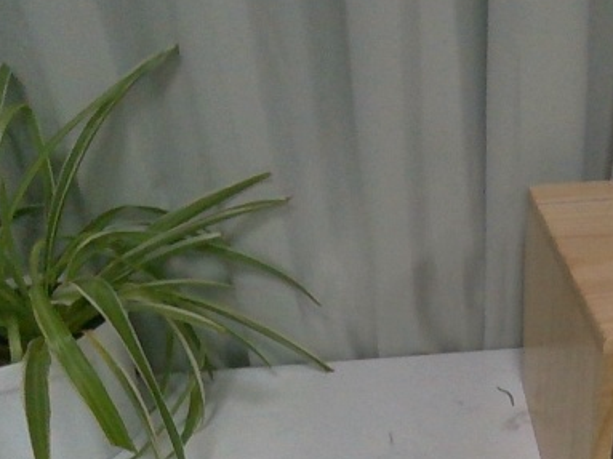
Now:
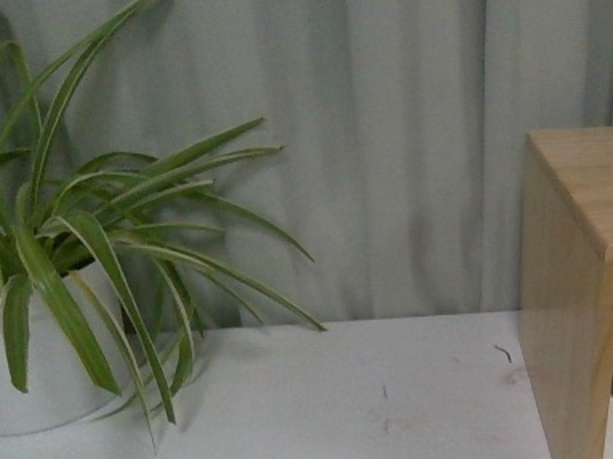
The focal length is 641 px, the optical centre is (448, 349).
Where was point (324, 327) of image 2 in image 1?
[330, 367]
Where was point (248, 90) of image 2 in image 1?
[255, 145]
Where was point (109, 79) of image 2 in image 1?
[119, 136]
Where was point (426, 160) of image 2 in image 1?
[429, 208]
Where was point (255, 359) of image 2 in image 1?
[264, 402]
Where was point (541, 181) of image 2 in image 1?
[542, 242]
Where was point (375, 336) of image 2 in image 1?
[380, 377]
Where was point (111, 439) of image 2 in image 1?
out of view
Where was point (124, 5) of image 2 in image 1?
[132, 67]
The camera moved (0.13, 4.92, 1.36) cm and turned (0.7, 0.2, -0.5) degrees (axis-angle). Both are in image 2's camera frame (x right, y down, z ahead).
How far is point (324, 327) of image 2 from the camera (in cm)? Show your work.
Same point in image 1: (330, 367)
Lens distortion: small
Corrected for the turn = (330, 367) rotated by (-0.7, -0.2, 0.5) degrees = (327, 374)
Shift in y = 374 - 327 = 47 px
Pixels from centre = 374 - 349 = 25 px
Depth = (focal length * move down - pixels from centre * move ahead) / shift = (641 * 4.92 - 25 * 1.36) / 47 = (3153.72 - 34) / 47 = 3119.72 / 47 = 66.4 cm
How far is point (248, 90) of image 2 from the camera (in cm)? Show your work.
Same point in image 1: (255, 145)
Lens distortion: small
Corrected for the turn = (255, 145) rotated by (-0.7, -0.2, 0.5) degrees = (255, 152)
Shift in y = 152 - 90 = 62 px
Pixels from centre = 152 - 349 = -197 px
Depth = (focal length * move down - pixels from centre * move ahead) / shift = (641 * 4.92 - (-197) * 1.36) / 62 = (3153.72 - (-267.92)) / 62 = 3421.64 / 62 = 55.2 cm
